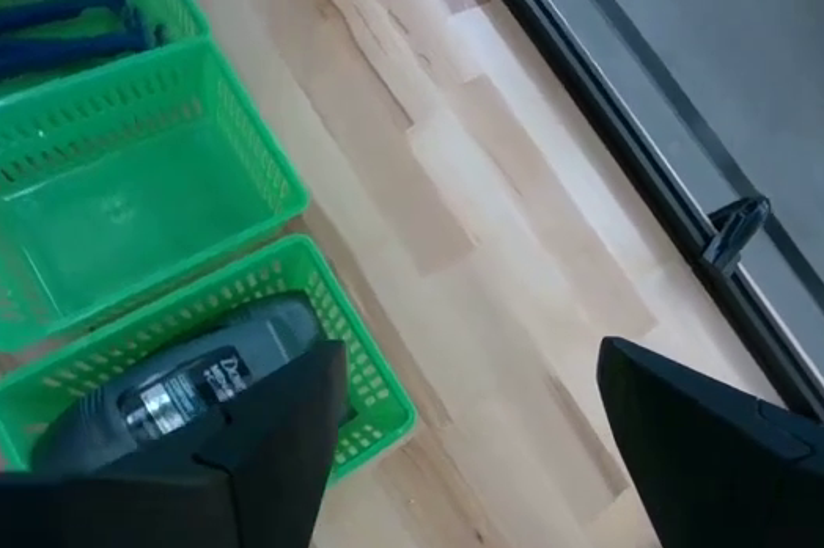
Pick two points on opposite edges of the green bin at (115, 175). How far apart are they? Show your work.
Actual span ≈ 11.5 cm
Opposite edges: (52, 83), (158, 295)
Span in pixels = sqrt((158 - 52)^2 + (295 - 83)^2) = 237 px
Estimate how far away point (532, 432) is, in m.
0.316
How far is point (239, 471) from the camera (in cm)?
6.0
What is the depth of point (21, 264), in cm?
26.3
